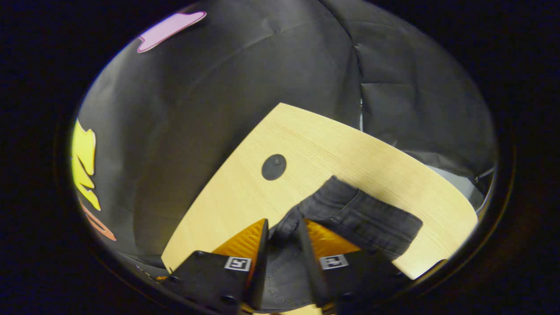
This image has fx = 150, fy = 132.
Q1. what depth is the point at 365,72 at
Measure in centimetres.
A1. 40.5 cm from the camera.

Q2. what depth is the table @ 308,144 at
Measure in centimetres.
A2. 25.1 cm from the camera.

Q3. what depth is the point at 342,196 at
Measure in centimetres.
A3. 16.8 cm from the camera.

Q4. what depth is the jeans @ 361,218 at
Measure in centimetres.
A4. 13.6 cm from the camera.

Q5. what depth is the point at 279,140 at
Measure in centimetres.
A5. 29.7 cm from the camera.

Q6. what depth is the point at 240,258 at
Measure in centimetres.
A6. 6.2 cm from the camera.

